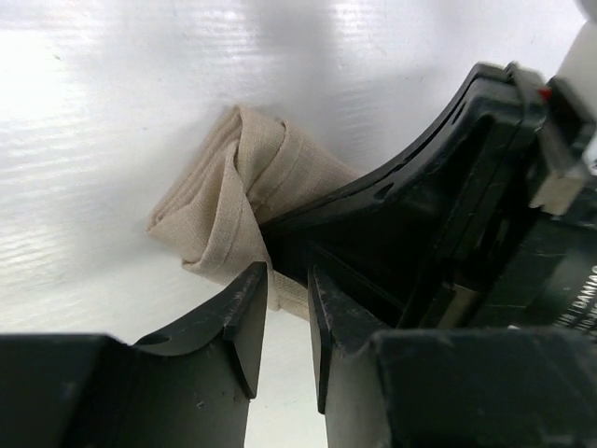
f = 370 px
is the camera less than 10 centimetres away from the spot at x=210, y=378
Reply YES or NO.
YES
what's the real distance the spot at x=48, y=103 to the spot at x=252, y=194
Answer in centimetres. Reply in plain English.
It comes to 8.3 centimetres.
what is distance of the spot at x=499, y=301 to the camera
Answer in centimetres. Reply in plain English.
That's 10.4 centimetres.
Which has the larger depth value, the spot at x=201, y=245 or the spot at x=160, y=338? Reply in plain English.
The spot at x=201, y=245 lies farther out.
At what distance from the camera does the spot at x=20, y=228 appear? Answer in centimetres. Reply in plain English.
Looks like 14.4 centimetres.
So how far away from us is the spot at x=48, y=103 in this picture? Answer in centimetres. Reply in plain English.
The camera is 13.3 centimetres from the spot at x=48, y=103.
